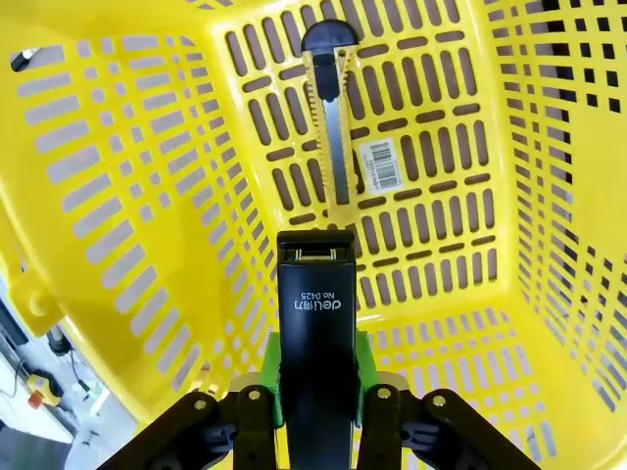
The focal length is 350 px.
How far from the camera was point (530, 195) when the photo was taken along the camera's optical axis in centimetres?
21.5

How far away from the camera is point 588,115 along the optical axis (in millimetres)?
127

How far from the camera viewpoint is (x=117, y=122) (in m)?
0.138

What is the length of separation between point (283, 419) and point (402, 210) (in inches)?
7.55

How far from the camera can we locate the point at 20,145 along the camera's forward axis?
90mm

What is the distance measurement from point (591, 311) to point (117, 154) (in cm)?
26.6

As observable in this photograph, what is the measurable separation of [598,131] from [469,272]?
0.180 meters

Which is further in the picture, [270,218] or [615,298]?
[270,218]

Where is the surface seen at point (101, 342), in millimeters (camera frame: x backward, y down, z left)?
(-116, 37, 81)

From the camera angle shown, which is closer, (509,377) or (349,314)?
(349,314)

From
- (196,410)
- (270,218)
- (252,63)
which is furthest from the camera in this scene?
(270,218)

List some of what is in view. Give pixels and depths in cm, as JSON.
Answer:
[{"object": "basket", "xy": [588, 196], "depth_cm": 14.8}]

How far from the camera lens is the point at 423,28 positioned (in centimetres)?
20.1

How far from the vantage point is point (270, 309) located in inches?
10.10

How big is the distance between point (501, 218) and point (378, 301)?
4.97 inches

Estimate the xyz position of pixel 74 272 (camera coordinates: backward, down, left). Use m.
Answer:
(-0.110, 0.010, 0.087)

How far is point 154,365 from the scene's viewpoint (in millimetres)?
139

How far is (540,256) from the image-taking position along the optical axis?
0.730ft
